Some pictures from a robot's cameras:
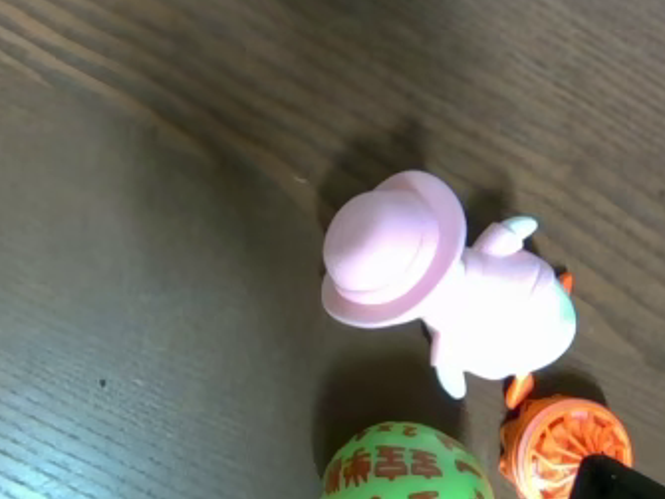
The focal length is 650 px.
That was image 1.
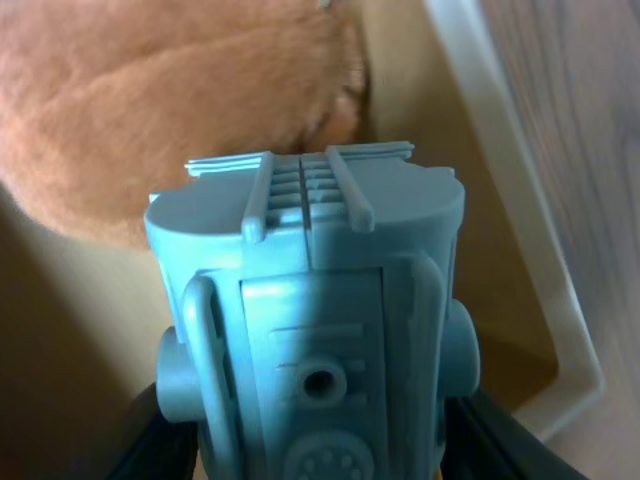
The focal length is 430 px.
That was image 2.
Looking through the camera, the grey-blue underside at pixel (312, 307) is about 6.1 cm away.
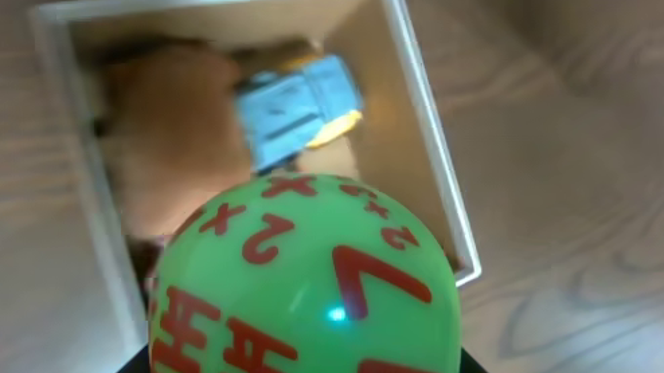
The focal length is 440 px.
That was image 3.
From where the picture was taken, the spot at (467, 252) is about 25.7 cm away.
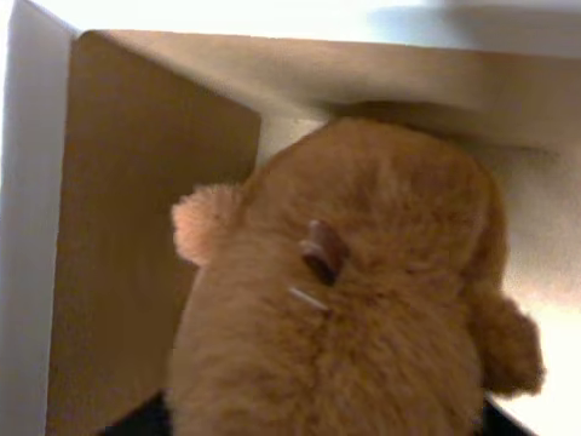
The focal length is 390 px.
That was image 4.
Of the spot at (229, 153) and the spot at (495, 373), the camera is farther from the spot at (229, 153).
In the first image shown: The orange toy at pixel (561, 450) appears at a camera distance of 28.2 cm.
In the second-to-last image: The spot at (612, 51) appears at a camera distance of 51.1 cm.
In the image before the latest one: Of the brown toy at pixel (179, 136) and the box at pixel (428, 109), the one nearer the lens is the brown toy.
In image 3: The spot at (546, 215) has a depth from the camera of 44.0 cm.
